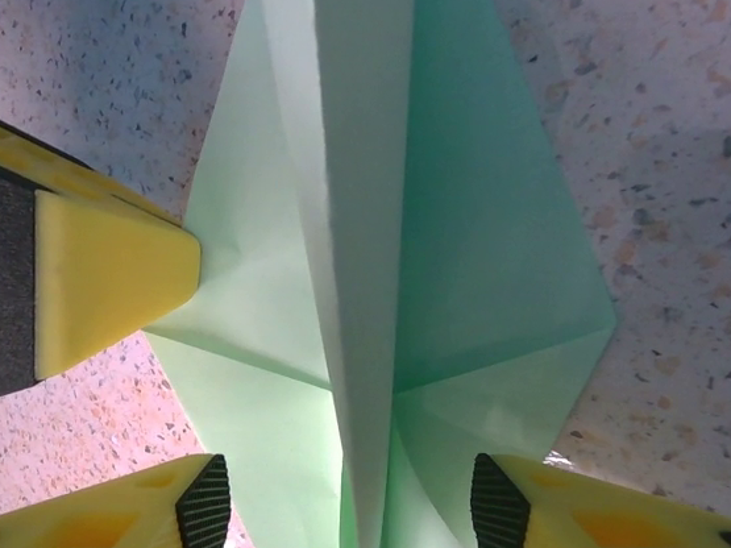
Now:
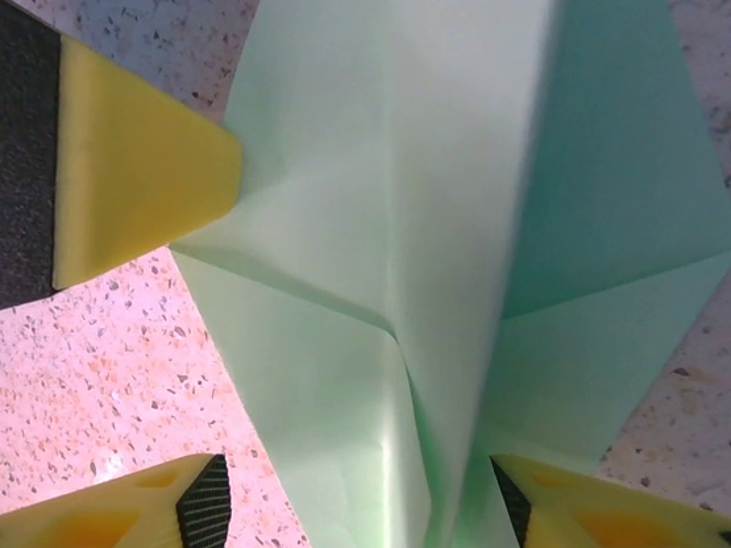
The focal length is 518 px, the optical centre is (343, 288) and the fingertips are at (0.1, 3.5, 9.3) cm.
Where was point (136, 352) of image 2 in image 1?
[130, 401]
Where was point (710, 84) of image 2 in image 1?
[580, 187]
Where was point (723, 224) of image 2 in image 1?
[600, 307]
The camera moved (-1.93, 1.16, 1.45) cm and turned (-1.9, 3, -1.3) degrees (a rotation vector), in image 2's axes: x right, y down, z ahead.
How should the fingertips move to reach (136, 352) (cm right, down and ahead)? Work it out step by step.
Same point in image 1: (130, 401)
Lens distortion: small
Without the rotation = (130, 401) rotated by (1.9, -3, 1.3) degrees = (97, 380)
Disparity in x = 97 - 136 = -39 px
Pixels from centre = 97 - 343 = -246 px
Depth = (focal length * move right - pixels from centre * move ahead) / disparity = (518 * (-1.93) - (-246) * 1.45) / (-39) = (-999.74 - (-356.7)) / (-39) = -643.04 / (-39) = 16.5 cm
Right of the camera = (x - centre x) * depth / focal length = (136 - 343) * 16.5 / 518 = -6.6 cm
Down from the camera = (y - centre y) * depth / focal length = (352 - 288) * 16.5 / 518 = 2.0 cm
From the fingertips = (right, down, depth) - fingertips = (-6.6, 2.0, 16.5) - (0.1, 3.5, 9.3) = (-6.7, -1.5, 7.2) cm
If I closed now, would that point be between the fingertips? no
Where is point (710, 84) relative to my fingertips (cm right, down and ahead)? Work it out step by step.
Same point in image 1: (580, 187)
Lens distortion: small
Without the rotation = (580, 187) rotated by (1.9, -3, 1.3) degrees = (552, 177)
Disparity in x = 552 - 710 = -158 px
Pixels from centre = 552 - 343 = 209 px
Depth = (focal length * move right - pixels from centre * move ahead) / disparity = (518 * (-1.93) - 209 * 1.45) / (-158) = (-999.74 - 303.05) / (-158) = -1302.79 / (-158) = 8.2 cm
Right of the camera = (x - centre x) * depth / focal length = (710 - 343) * 8.2 / 518 = 5.8 cm
Down from the camera = (y - centre y) * depth / focal length = (84 - 288) * 8.2 / 518 = -3.2 cm
From the fingertips = (right, down, depth) - fingertips = (5.8, -3.2, 8.2) - (0.1, 3.5, 9.3) = (5.7, -6.7, -1.1) cm
If I closed now, would that point be between the fingertips? no
